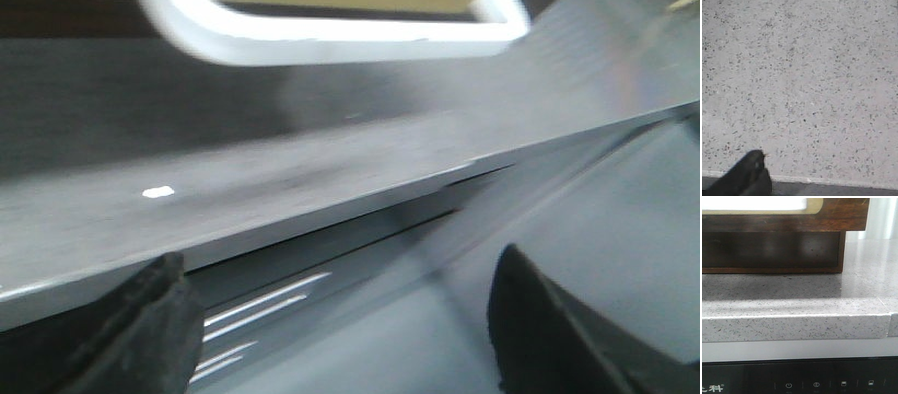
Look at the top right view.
Which is closer: the surface at x=816, y=13, the surface at x=779, y=119? Reply in plain English.
Answer: It looks like the surface at x=779, y=119 is nearer.
farther from camera: the surface at x=767, y=61 than the surface at x=767, y=194?
Answer: Yes
How far into the scene is the surface at x=830, y=96, counting from the camera (mm)? No need to be exact. Reply in plain English.
Answer: The surface at x=830, y=96 sits about 314mm away.
distance from the surface at x=766, y=131 to the surface at x=789, y=158 (mm)? No need to be exact. Reply in plain English.
Answer: Around 29mm.
Between the surface at x=767, y=194 and the surface at x=779, y=119, what's the distance (mm)? No need to be exact. Reply in plain English.
Answer: Straight line: 191mm.
Is the surface at x=789, y=158 more distant from the camera than 500mm?
Answer: No
distance the surface at x=767, y=61 and the surface at x=816, y=13
In mm, please. No need to be exact. Reply in plain English.
Answer: Looks like 73mm.
i need the depth for the surface at x=766, y=131
In mm, please. No need to be exact. Reply in plain English.
Answer: About 299mm.
